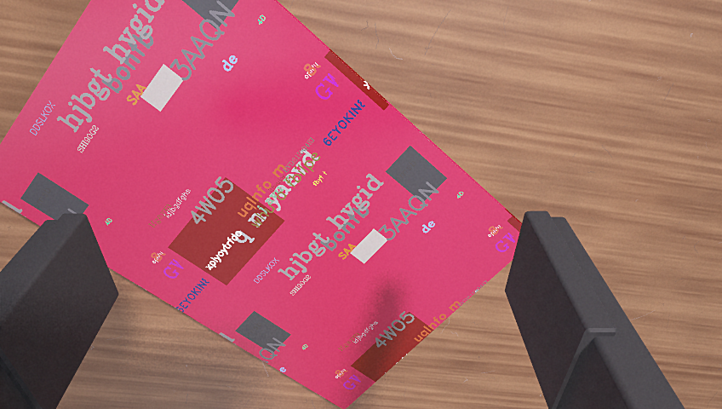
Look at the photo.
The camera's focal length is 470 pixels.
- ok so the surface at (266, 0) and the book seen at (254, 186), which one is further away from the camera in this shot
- The book seen at (254, 186).
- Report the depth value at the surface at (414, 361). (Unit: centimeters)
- Roughly 25.3 cm.
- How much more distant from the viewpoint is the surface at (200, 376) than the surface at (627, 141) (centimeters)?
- Roughly 3.9 cm.
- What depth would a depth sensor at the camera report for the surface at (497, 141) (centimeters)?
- Roughly 20.6 cm.
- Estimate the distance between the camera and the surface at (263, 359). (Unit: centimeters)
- Roughly 23.4 cm.
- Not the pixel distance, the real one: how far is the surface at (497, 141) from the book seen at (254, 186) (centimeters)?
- Roughly 10.7 cm.
